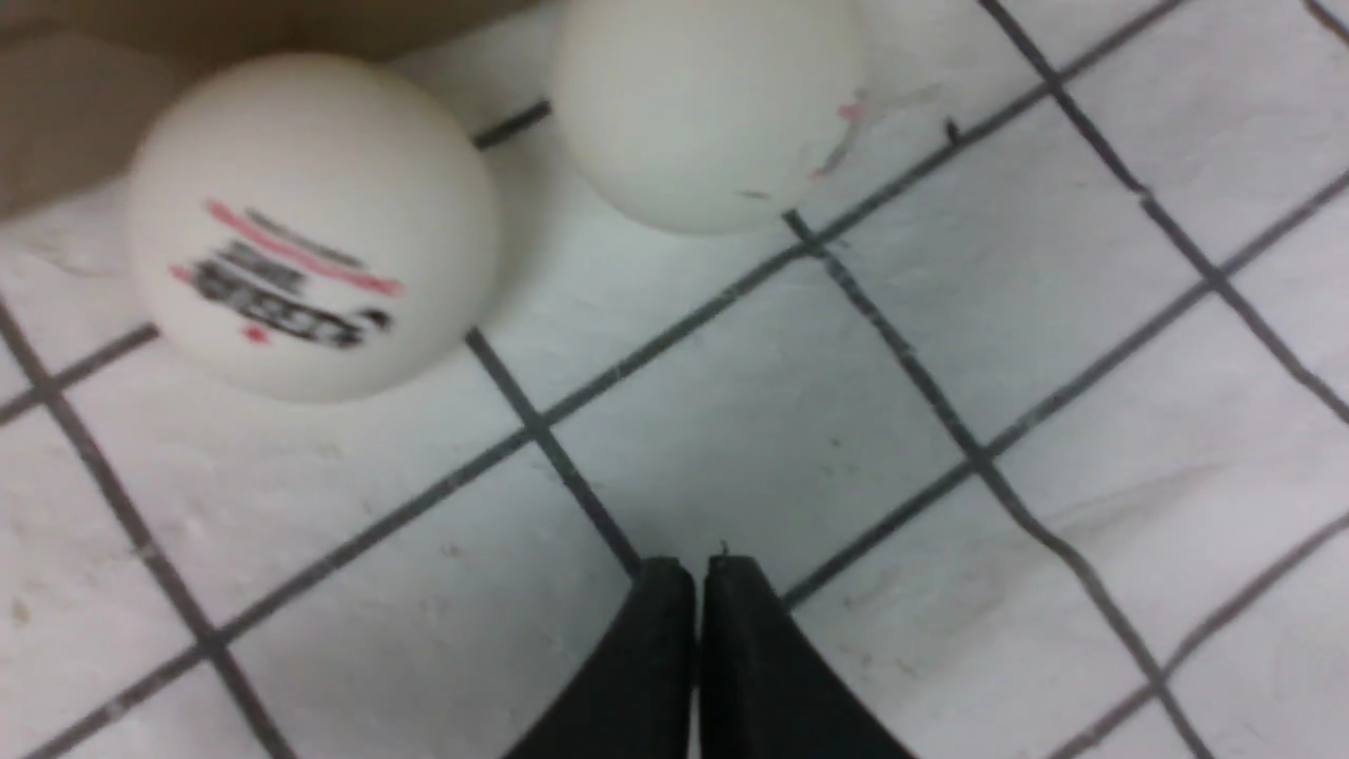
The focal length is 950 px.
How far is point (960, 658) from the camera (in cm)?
12.9
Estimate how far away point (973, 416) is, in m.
0.136
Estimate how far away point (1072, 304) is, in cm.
14.2
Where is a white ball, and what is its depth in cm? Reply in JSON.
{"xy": [311, 207], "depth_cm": 9.7}
